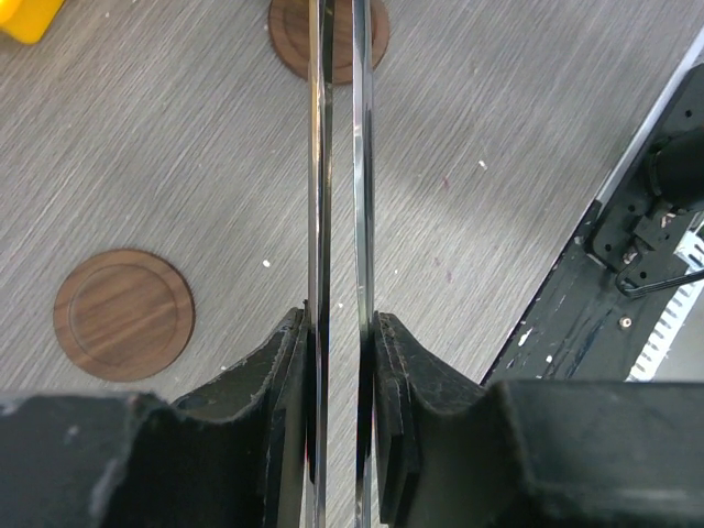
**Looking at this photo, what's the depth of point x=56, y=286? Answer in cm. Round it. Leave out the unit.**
29

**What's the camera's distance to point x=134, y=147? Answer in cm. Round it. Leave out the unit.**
30

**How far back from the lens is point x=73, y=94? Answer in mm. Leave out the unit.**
291

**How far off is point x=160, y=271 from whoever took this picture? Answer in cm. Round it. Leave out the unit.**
29

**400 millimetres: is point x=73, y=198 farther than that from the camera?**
No

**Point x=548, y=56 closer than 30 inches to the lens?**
Yes

